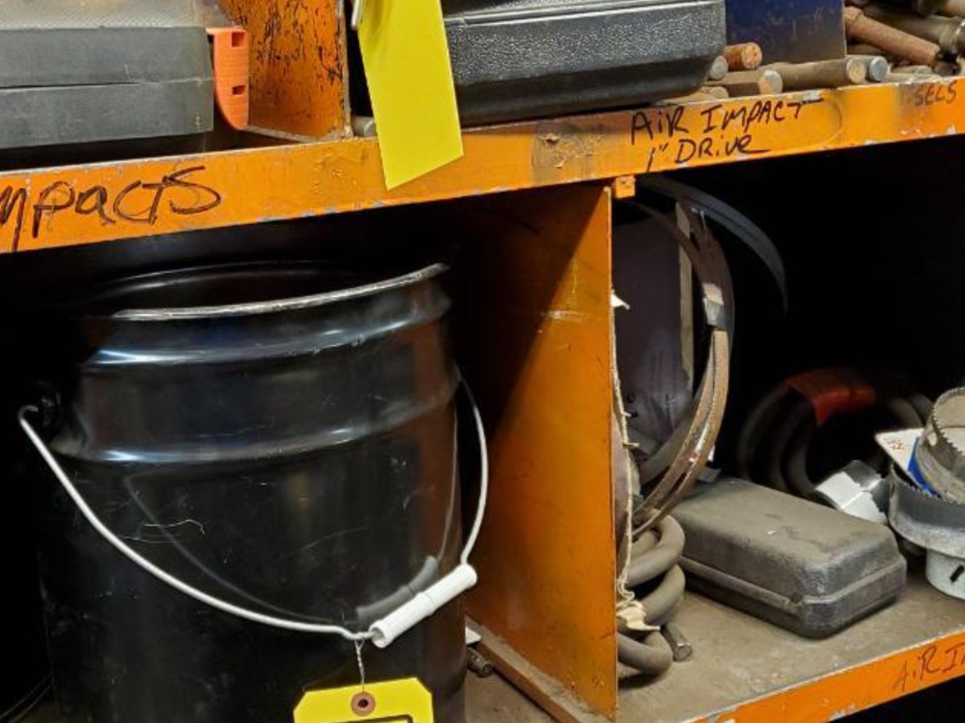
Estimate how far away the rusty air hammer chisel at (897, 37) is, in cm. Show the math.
Endpoints: (842, 16), (938, 62)
Real size ≈ 9.5 cm
Size in pixels = √((938 - 842)² + (62 - 16)²) = 106 px
Focal length ≈ 1120 px
Distance = focal length · real size / size in pixels = 1120 · 9.5 / 106 = 100.4 cm
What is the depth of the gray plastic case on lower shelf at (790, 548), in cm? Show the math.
Endpoints: (673, 510), (904, 587)
Real size ≈ 22.8 cm
Size in pixels = √((904 - 673)² + (587 - 510)²) = 243 px
Distance = focal length · real size / size in pixels = 1120 · 22.8 / 243 = 105.1 cm
